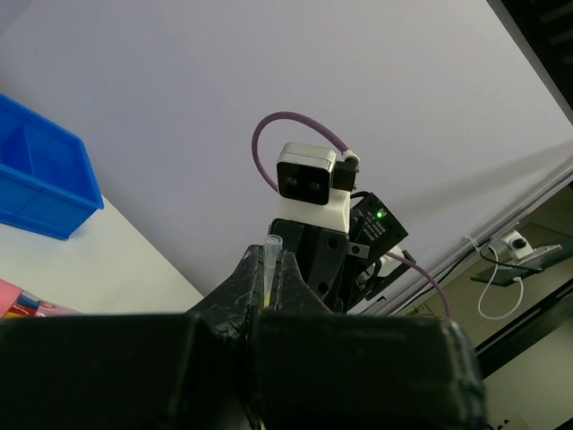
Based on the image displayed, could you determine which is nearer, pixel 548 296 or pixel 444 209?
pixel 444 209

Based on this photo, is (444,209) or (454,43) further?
(444,209)

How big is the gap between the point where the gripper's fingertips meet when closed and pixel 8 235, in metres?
0.493

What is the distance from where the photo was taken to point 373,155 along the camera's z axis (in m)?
0.772

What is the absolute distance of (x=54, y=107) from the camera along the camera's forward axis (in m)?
0.745

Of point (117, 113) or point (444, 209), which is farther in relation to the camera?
point (444, 209)

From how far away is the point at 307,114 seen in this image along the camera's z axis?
752mm

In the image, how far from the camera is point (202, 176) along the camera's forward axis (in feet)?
2.559

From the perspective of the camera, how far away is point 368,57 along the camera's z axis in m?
0.725

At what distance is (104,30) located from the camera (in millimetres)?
712

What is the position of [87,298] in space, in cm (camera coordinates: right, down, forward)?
(-29.1, 11.7, 50.9)

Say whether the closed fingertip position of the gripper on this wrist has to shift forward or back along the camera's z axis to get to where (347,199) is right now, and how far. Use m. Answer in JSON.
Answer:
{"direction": "forward", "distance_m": 0.127}

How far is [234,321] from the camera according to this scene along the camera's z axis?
0.074m

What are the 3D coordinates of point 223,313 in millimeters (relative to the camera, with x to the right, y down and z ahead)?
(-14, 22, 80)

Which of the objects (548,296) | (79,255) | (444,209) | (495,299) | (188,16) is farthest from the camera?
(495,299)

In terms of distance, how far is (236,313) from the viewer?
0.080m

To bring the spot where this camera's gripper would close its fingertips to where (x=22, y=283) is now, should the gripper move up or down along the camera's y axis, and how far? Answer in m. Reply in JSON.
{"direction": "down", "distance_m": 0.066}

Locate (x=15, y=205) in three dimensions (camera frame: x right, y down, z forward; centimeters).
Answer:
(-36.7, -1.7, 47.1)

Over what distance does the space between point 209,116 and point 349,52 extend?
0.321m

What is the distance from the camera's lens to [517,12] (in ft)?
7.791

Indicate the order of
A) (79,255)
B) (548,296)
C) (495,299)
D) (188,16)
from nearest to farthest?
(79,255) → (188,16) → (548,296) → (495,299)

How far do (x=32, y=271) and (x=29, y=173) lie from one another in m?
0.149

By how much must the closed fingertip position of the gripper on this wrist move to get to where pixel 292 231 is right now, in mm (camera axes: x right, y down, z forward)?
(10, -7, 111)

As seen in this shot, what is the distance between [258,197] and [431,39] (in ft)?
1.602

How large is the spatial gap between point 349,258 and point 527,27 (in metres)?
2.994

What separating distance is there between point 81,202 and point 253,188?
35.9 centimetres

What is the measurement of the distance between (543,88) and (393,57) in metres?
0.329
